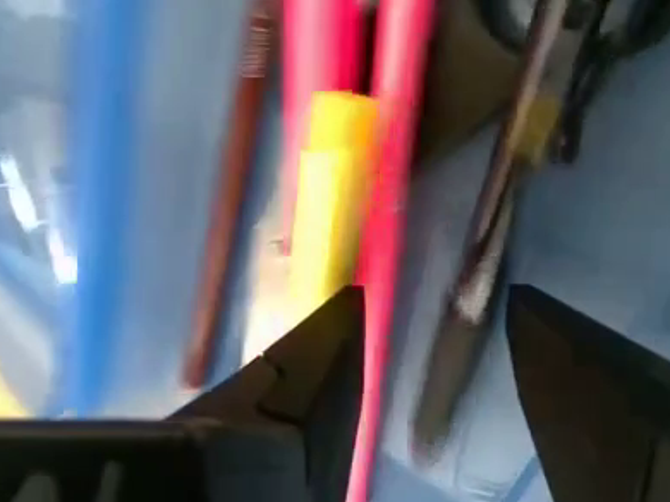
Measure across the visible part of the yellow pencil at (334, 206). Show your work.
Physical size ≈ 1.3 cm
Opposite edges: (296, 202), (366, 210)
Size in pixels = sqrt((366 - 296)^2 + (210 - 202)^2) = 70 px
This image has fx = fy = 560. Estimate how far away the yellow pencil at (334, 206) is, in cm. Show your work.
Distance from the camera = focal length * physical size / size in pixels = 560 * 1.3 / 70 = 10.4 cm
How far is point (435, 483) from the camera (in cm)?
14.9
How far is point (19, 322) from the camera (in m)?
0.227
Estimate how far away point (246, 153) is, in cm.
13.6
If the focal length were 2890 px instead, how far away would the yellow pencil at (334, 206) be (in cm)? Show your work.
Distance from the camera = focal length * physical size / size in pixels = 2890 * 1.3 / 70 = 53.7 cm
